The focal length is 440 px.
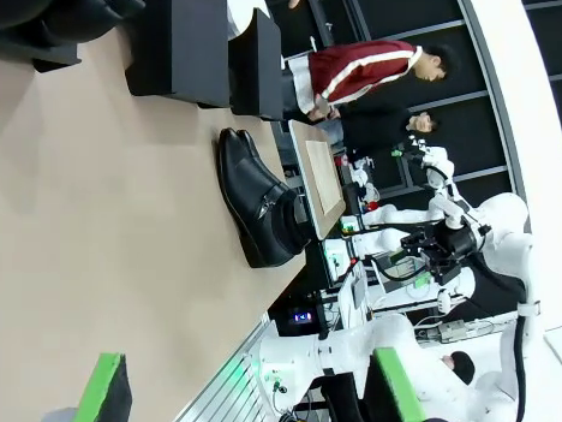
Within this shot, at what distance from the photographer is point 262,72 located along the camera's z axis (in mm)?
939

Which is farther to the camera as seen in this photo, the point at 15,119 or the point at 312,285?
the point at 312,285

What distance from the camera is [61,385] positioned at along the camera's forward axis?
320 mm

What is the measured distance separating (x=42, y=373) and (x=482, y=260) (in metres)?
0.908

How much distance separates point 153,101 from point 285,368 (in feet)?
2.359

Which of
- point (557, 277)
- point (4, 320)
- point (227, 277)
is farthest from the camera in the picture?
point (557, 277)

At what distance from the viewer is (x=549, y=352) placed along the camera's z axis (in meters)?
3.915

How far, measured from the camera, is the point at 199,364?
0.550 meters

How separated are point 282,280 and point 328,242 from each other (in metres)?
1.301

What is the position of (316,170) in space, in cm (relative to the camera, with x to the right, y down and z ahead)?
(19.0, -21.9, 232.3)

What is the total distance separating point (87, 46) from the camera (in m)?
0.470

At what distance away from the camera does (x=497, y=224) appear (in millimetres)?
875

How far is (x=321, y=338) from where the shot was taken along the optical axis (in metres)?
1.068

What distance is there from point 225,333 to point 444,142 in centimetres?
470.5

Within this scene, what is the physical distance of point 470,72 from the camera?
4.506 meters

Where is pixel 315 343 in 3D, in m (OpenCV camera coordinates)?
(0.088, 0.328, 1.052)

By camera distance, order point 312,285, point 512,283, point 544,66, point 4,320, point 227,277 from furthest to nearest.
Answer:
point 544,66 → point 312,285 → point 512,283 → point 227,277 → point 4,320

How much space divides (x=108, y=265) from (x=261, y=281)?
45.3 centimetres

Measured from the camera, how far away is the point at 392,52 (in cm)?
242.7

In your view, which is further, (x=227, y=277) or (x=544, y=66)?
(x=544, y=66)

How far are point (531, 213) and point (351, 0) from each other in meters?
3.217

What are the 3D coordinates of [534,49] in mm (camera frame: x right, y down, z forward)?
(2827, -1812, 4052)

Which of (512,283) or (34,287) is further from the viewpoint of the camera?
(512,283)
